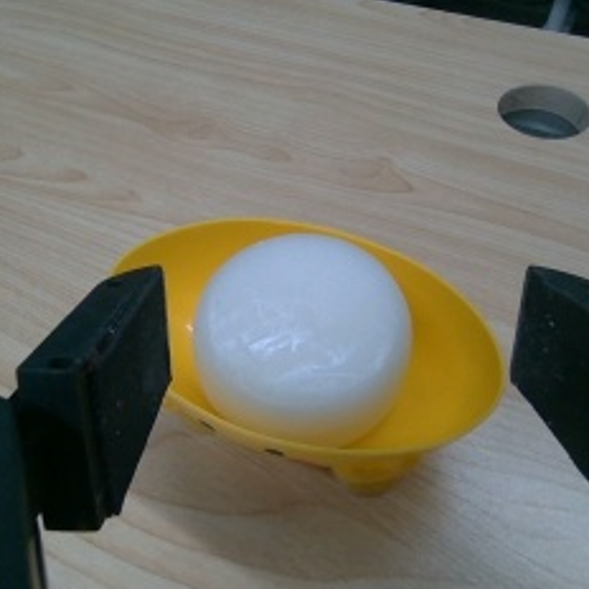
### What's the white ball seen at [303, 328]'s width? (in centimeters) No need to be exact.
Around 6 cm

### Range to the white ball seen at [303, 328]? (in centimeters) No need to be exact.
Around 15 cm

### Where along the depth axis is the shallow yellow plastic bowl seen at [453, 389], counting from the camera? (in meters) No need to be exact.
Around 0.17 m

